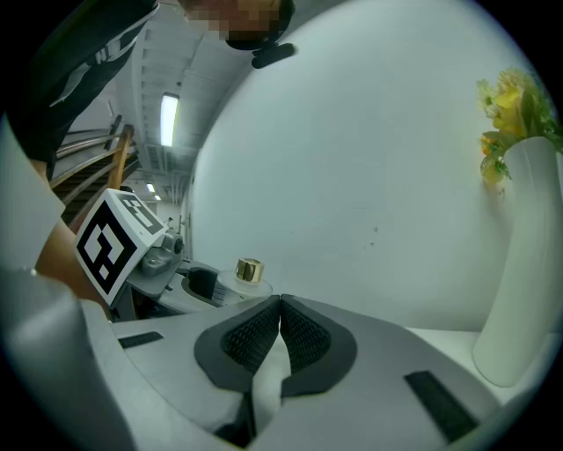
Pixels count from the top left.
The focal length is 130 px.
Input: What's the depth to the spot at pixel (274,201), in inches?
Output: Around 16.9 in.
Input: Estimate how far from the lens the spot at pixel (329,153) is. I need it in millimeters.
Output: It's about 276 mm away.
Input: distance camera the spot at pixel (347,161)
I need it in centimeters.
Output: 24.7 cm from the camera.
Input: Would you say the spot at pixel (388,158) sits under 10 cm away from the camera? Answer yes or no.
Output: no
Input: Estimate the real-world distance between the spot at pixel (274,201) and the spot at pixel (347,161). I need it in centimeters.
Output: Best guess: 24.9 cm.
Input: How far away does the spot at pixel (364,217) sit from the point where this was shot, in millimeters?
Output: About 228 mm from the camera.
